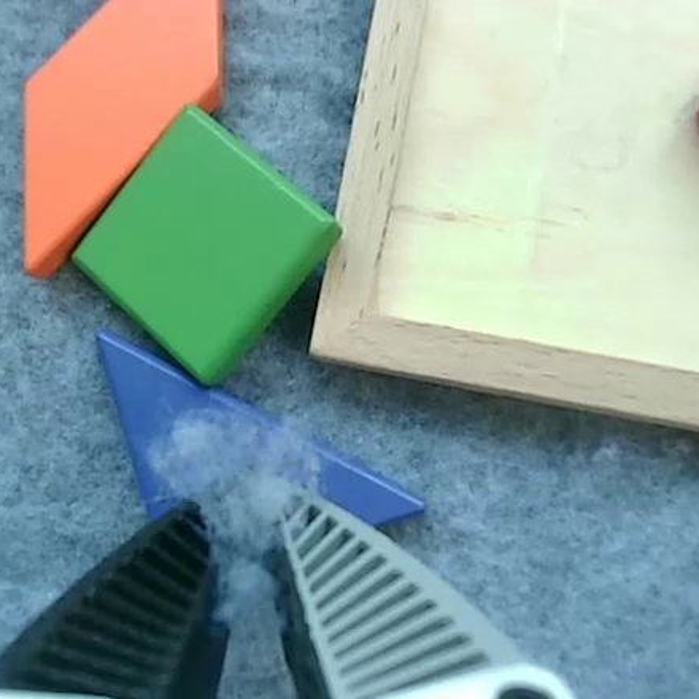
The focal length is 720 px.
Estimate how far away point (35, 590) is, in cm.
13.0
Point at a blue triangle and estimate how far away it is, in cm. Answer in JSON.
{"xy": [145, 391], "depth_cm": 12.4}
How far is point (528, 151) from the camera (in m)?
0.131
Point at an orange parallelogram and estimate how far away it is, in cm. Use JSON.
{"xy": [113, 118], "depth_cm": 12.7}
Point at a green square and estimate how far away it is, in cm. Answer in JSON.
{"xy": [204, 239], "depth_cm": 12.0}
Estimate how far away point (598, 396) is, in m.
0.121
